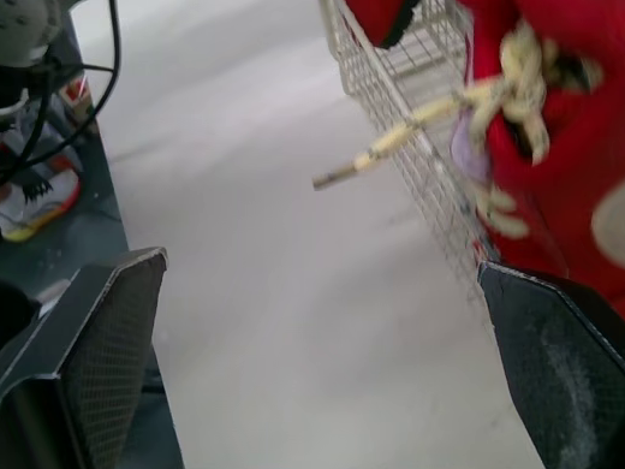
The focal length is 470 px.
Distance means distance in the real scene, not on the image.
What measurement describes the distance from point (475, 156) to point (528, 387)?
0.060 m

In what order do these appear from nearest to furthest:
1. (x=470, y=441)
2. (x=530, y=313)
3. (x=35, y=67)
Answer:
(x=530, y=313) < (x=470, y=441) < (x=35, y=67)

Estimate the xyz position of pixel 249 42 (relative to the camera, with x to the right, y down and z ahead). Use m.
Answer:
(-0.053, -0.158, 0.391)

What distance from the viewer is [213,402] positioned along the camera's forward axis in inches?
9.81

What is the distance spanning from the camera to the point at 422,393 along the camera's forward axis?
0.226 metres

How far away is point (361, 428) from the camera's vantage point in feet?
0.737

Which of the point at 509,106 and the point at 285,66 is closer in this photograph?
the point at 509,106

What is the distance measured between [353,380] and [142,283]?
170mm

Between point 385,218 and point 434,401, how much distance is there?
4.10 inches

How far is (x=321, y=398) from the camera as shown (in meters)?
0.236

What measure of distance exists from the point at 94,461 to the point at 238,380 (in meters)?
0.192

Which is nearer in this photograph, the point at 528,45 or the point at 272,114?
the point at 528,45

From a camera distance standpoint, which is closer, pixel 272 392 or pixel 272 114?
pixel 272 392

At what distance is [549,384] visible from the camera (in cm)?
7.9

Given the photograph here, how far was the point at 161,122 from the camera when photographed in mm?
370

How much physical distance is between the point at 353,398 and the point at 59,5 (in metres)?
0.267

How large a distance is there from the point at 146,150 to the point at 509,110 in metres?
0.303

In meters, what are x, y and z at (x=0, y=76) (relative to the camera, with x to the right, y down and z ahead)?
(-0.189, -0.096, 0.279)

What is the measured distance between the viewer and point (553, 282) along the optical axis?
0.083 m

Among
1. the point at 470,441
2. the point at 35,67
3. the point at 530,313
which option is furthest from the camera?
the point at 35,67

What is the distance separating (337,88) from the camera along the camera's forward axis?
33.8cm

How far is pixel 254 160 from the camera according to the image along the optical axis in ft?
1.066

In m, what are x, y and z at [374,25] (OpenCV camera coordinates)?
(0.031, -0.107, 0.247)
